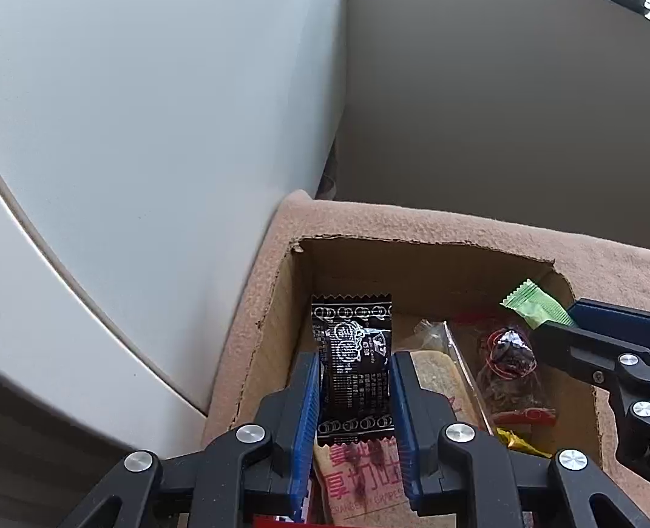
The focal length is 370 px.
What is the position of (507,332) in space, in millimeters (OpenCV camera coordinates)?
(105, 40, 195)

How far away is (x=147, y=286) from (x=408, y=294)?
156mm

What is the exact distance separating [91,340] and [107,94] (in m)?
0.087

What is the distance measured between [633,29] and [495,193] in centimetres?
48.7

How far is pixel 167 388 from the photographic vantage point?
0.555 ft

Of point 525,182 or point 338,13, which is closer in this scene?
point 338,13

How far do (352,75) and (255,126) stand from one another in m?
0.454

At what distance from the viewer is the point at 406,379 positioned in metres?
0.101

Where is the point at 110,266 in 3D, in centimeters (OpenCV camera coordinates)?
(-8.4, 0.1, 12.8)

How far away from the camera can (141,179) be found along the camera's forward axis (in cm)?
14.2

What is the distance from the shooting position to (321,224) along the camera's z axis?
304 mm

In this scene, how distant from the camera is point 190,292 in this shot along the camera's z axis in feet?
0.659

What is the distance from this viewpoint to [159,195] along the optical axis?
158 mm

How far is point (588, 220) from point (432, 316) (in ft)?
2.553

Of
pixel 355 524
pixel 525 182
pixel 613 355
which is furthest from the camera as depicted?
pixel 525 182

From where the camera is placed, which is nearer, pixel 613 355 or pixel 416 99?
pixel 613 355

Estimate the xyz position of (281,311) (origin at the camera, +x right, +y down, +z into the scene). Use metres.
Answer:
(-0.024, 0.026, 0.203)

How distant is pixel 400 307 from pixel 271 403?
0.538 feet

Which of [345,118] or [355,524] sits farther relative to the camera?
[345,118]

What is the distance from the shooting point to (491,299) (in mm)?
224

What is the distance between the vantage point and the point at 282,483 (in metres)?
0.067

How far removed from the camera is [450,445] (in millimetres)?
71

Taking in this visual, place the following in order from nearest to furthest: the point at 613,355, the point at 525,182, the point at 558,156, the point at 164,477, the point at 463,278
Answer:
the point at 164,477
the point at 613,355
the point at 463,278
the point at 558,156
the point at 525,182
